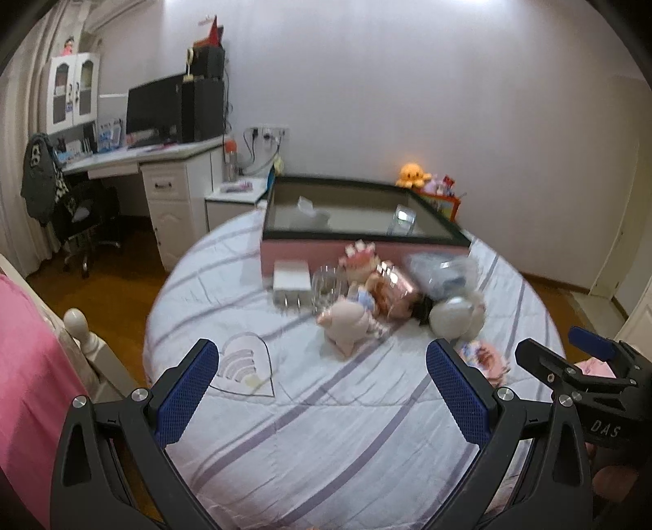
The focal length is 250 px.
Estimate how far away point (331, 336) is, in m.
0.21
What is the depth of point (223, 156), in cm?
133.0
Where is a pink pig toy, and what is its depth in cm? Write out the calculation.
Location: (347, 323)
Edges: (331, 340), (366, 310)
Size in pixels = sqrt((366 - 331)^2 + (340 - 310)^2) = 46 px
Actual size ≈ 4.0 cm
Distance = focal length * actual size / size in pixels = 250 * 4.0 / 46 = 21.7 cm
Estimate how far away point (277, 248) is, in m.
0.28
